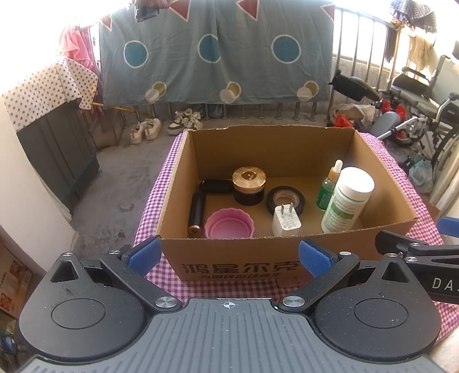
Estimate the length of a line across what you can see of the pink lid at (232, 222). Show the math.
Physical size: about 7.0 cm
Edges: (205, 223), (253, 222)
Size in the image = sqrt((253 - 205)^2 + (223 - 222)^2) = 48 px
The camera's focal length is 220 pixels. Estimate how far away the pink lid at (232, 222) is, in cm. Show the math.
Depth = focal length * physical size / size in the image = 220 * 7.0 / 48 = 32.1 cm
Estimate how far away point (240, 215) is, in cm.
32.7
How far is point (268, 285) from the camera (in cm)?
26.3
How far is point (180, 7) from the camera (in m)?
1.006
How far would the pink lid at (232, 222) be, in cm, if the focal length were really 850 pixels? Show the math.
Depth = focal length * physical size / size in the image = 850 * 7.0 / 48 = 124.0 cm
